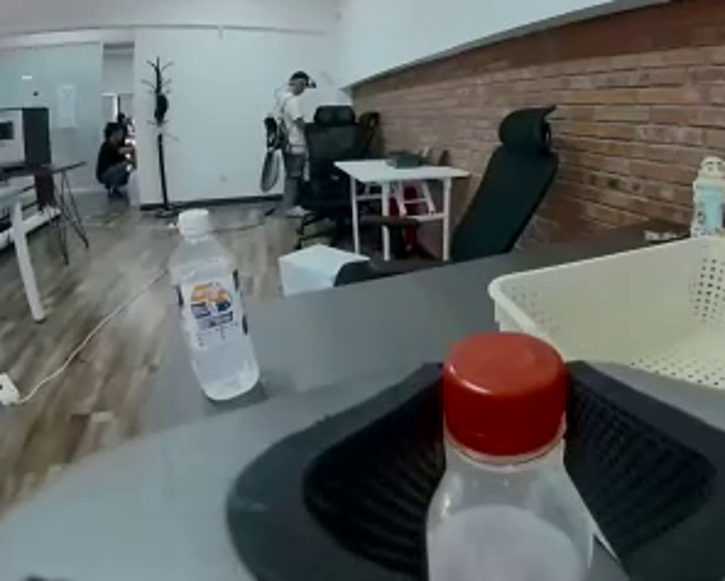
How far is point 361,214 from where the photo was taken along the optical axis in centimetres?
288.5

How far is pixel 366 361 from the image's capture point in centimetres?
48.8

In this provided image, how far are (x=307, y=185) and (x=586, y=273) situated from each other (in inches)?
113.30

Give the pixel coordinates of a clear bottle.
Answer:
(508, 555)

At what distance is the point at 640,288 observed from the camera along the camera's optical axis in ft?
1.150

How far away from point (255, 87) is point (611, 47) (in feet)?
14.140

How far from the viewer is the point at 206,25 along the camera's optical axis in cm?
376.9

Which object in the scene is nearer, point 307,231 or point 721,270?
point 721,270

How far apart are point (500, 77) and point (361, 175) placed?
894 millimetres

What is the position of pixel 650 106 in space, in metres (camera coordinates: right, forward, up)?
(0.841, 0.778, 0.524)

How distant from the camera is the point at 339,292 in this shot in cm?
67.4

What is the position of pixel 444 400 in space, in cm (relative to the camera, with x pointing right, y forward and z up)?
(2.0, 10.0, -3.0)

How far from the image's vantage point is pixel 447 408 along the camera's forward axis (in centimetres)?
9.9

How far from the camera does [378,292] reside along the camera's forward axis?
2.167 feet

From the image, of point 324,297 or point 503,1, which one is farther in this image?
point 503,1

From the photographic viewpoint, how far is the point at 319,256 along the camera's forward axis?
2.286 metres

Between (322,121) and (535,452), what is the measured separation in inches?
131.85

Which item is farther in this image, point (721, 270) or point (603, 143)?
point (603, 143)
